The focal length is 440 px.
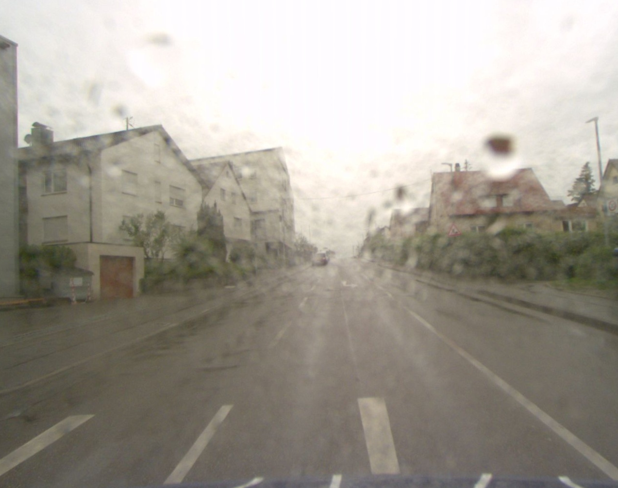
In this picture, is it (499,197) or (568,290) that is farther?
(499,197)

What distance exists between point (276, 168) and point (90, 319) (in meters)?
48.3

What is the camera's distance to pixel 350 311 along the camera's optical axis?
40.4ft

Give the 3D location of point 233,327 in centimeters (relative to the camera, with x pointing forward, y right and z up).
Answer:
(1114, -182, -209)

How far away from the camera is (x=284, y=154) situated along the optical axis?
67.1 meters

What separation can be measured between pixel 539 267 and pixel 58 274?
843 inches

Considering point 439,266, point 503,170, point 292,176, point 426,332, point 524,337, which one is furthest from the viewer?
point 292,176

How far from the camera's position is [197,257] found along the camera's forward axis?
2466 centimetres

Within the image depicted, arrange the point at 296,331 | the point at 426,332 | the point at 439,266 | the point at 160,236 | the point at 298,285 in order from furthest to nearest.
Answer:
the point at 439,266 > the point at 160,236 > the point at 298,285 > the point at 296,331 > the point at 426,332

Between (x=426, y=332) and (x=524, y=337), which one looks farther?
(x=426, y=332)

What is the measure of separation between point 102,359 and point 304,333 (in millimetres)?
3823

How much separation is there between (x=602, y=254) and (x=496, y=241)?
23.2 ft

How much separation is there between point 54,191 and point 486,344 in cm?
2660

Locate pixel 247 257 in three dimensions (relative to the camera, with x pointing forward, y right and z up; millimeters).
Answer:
(33221, -4353, -1017)

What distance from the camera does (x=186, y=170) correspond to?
33366mm

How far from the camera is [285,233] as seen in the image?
6278cm

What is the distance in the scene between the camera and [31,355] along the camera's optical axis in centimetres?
847

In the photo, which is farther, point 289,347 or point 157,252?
point 157,252

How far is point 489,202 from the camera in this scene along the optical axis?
42.0 m

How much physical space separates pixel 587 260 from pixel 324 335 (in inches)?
425

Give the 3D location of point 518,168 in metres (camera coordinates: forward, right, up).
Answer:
(45.85, 22.60, 8.01)

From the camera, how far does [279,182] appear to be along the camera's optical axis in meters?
59.6

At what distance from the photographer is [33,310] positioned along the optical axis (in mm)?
17469
